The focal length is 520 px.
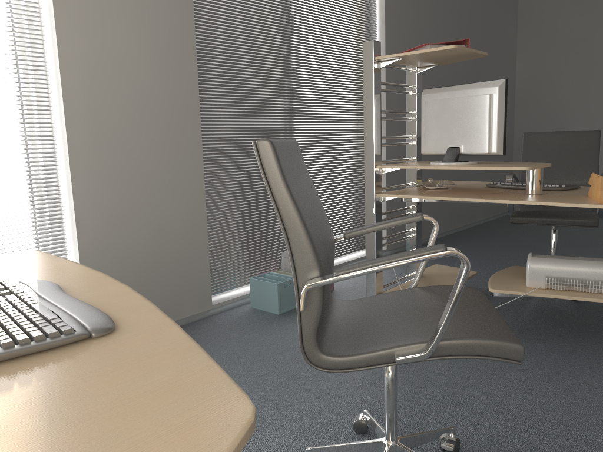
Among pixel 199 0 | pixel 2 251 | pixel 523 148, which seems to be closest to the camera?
pixel 2 251

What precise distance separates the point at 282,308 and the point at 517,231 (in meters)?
3.47

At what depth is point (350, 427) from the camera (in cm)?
191

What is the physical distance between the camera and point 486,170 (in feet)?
20.5

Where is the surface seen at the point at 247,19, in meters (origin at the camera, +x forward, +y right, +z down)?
(3.35, -0.35, -1.33)

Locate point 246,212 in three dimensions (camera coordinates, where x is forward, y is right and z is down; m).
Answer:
(3.49, -0.37, -0.09)

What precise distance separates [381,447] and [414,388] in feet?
2.05

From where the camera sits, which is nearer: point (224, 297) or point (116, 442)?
point (116, 442)

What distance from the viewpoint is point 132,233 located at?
2.79 metres

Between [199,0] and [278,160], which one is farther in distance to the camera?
[199,0]

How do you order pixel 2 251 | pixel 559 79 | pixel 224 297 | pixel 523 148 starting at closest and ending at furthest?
1. pixel 2 251
2. pixel 224 297
3. pixel 523 148
4. pixel 559 79

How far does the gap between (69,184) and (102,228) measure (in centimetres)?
27

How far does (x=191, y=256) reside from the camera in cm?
309

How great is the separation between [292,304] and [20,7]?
2.14m

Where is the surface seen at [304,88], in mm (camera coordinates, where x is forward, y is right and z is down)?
(3813, 24, -1004)

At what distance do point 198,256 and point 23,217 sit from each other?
3.25ft

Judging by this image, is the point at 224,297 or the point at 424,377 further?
the point at 224,297

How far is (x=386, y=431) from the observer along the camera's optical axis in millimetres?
1592

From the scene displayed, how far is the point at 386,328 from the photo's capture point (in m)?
1.44

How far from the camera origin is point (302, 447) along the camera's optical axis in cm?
179

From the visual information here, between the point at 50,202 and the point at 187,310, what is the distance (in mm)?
999

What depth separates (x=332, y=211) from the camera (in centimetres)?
418

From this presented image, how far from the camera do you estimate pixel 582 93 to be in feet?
20.5
